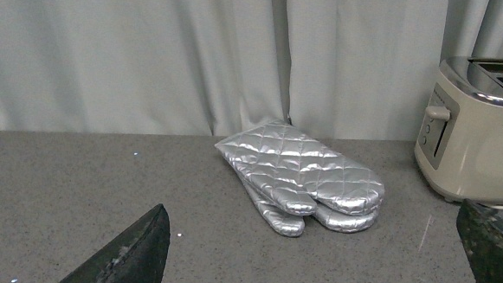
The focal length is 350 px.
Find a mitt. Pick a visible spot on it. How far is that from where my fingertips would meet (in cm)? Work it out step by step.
Where the fingertips would meet: pixel (311, 211), depth ≈ 10.2 cm
Mitt: pixel (299, 174), depth ≈ 53.9 cm
Forward = object depth − fingertip depth = 53.9 − 10.2 = 43.7 cm
Right of the fingertips ≈ 2.6 cm
Down from the fingertips ≈ 2.1 cm
Total distance = √(forward² + right² + down²) = √(43.7² + 2.6² + 2.1²) = 43.8 cm
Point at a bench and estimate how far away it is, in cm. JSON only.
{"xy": [259, 281], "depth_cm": 40.7}
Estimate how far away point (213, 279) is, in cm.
40.7
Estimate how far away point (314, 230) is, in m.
0.48
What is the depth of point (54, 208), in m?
0.50
